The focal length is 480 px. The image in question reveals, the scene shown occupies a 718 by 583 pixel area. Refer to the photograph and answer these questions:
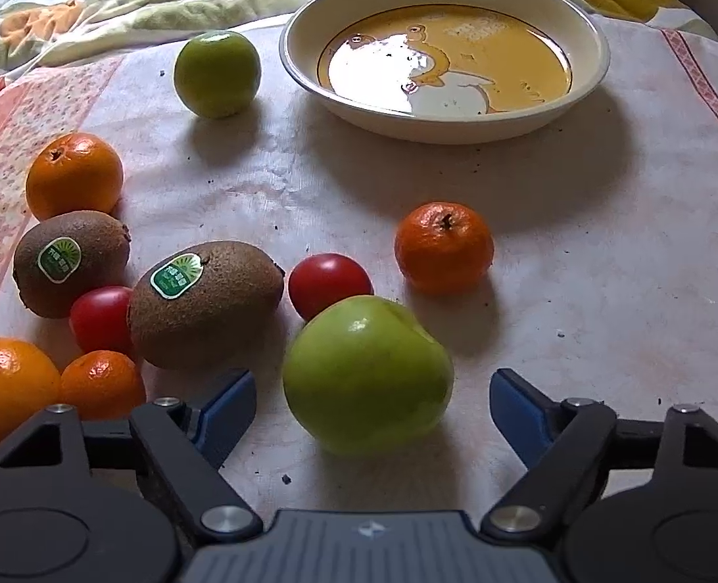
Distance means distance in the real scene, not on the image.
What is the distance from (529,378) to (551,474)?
4.64 inches

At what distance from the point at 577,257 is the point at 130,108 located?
1.017ft

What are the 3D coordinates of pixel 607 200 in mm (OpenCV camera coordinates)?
(125, -45, 223)

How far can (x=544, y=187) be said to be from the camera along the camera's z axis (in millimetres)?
231

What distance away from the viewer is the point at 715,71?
0.270 m

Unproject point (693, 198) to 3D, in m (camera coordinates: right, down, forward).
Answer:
(0.181, -0.047, 0.217)

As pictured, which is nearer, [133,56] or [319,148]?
[319,148]

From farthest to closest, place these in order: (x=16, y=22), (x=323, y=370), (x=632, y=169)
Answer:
(x=16, y=22)
(x=632, y=169)
(x=323, y=370)

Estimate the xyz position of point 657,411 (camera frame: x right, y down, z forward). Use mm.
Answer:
(117, 50, 165)

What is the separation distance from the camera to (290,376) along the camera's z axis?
0.498 ft

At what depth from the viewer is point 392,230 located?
8.92 inches

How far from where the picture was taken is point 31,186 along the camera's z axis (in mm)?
222

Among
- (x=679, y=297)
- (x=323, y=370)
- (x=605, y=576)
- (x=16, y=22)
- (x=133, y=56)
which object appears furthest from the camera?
(x=16, y=22)

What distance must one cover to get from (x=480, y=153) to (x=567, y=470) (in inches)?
8.17

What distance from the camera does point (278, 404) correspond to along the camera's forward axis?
0.187 meters

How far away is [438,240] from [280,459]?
102 mm

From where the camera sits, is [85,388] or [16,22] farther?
[16,22]

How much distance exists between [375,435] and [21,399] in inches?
5.32

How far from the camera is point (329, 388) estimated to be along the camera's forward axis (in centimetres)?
14.4

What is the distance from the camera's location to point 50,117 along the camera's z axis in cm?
32.8

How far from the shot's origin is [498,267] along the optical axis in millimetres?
209

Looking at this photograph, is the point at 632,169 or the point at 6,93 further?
the point at 6,93

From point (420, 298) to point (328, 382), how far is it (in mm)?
74
